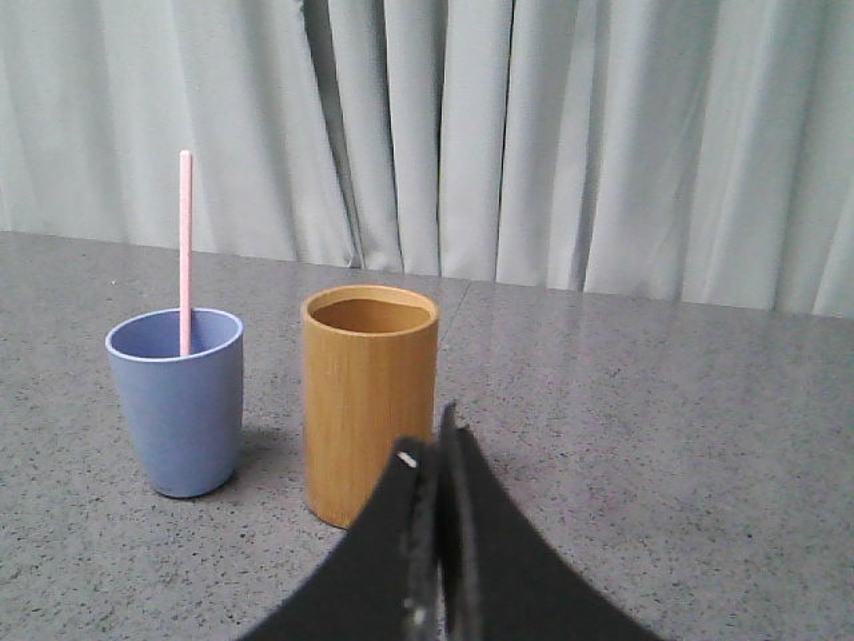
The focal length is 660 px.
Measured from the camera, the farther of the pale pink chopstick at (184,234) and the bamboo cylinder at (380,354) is the pale pink chopstick.
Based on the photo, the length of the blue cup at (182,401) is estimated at 11.9 cm.
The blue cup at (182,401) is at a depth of 38.3 cm.
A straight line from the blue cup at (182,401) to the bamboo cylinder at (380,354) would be 12.5 cm long.
